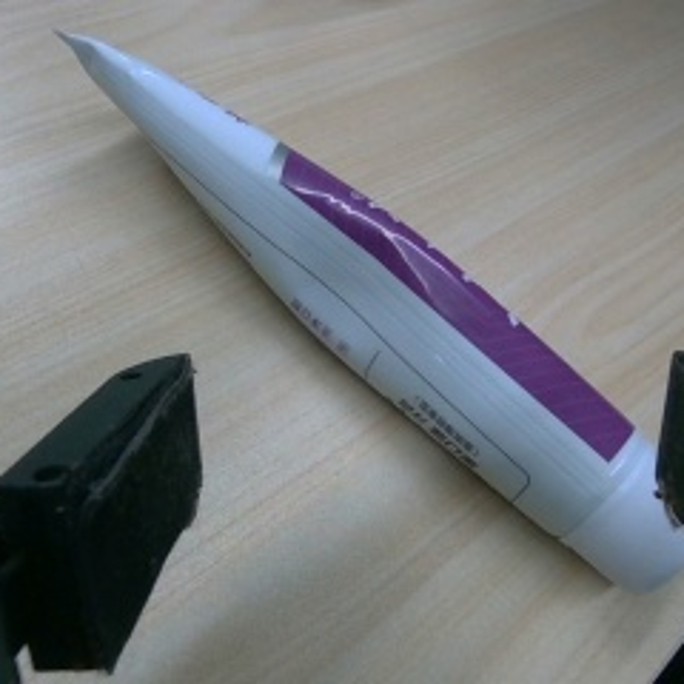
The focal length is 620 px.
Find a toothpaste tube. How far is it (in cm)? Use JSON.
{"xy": [408, 320], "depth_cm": 13.8}
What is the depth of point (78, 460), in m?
0.066
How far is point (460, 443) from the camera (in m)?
0.135
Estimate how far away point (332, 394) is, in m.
0.156
